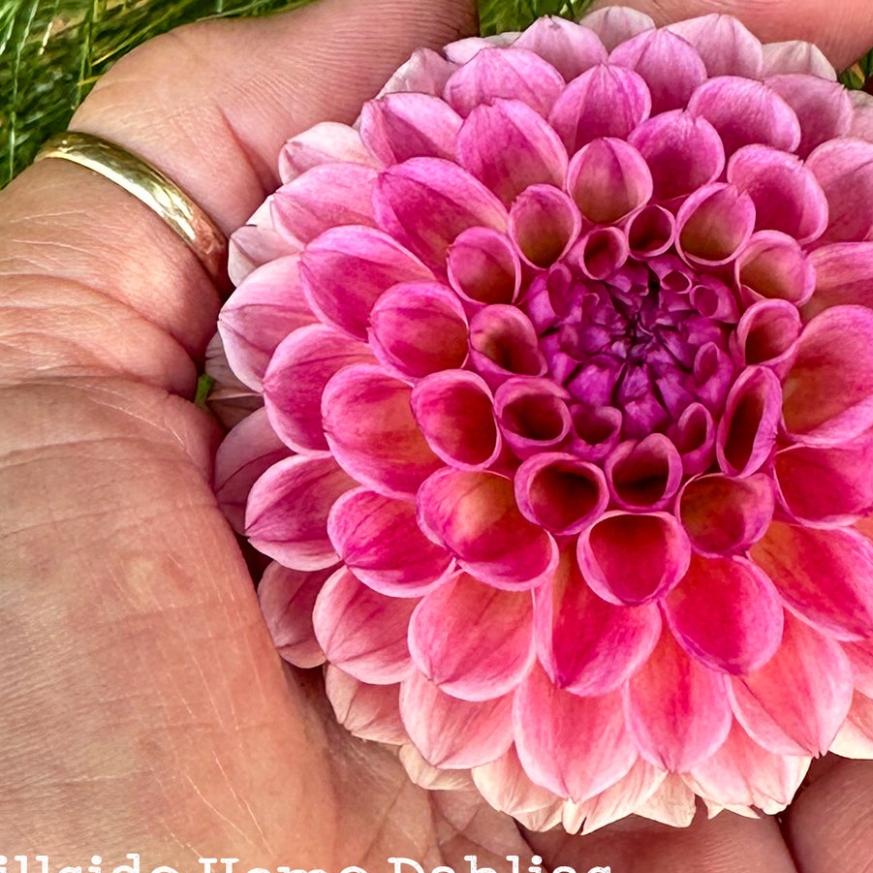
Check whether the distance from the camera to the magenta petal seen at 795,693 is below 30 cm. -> Yes.
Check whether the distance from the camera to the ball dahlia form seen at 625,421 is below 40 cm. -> Yes.
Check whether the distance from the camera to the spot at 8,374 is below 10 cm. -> No.
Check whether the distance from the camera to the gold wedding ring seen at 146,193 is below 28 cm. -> Yes.
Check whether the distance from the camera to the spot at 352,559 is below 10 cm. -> No.
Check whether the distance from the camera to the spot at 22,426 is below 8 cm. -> No.
